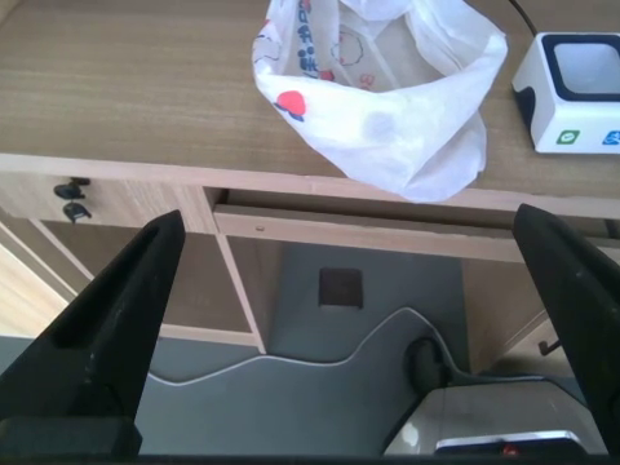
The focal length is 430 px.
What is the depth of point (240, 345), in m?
1.07
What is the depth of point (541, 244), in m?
0.12
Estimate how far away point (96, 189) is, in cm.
50.8
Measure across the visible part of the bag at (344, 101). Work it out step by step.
Real size: about 19.8 cm
Endpoints: (268, 101), (482, 101)
Size in the image = 482 - 268 = 214 px
